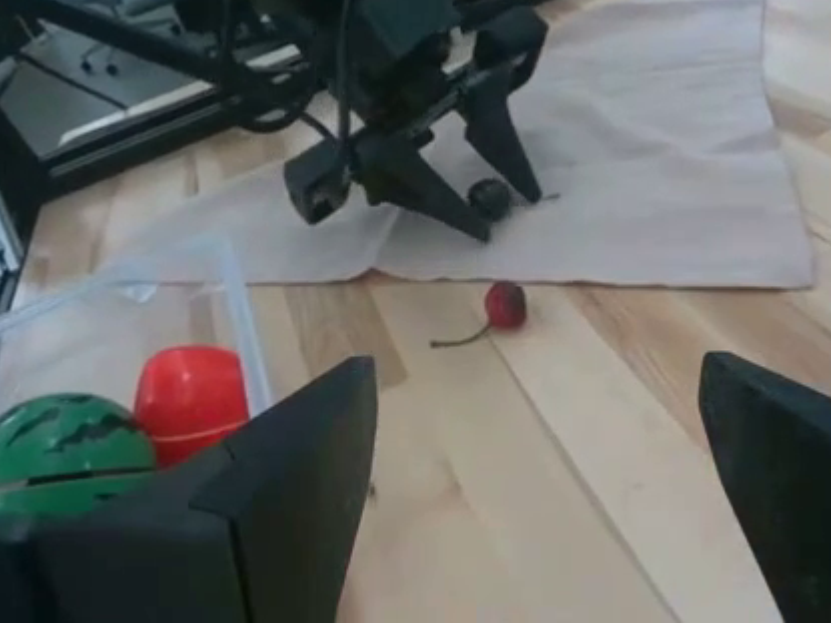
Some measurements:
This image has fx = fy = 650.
The lateral offset of the green ball from the gripper fingertips is 15 centimeters to the left.
The forward offset of the green ball from the gripper's fingertips along the approach axis is 8 centimeters.
Viewed through the wrist-mounted camera, the green ball is displaced vertically from the gripper's boresight by 8 centimeters down.
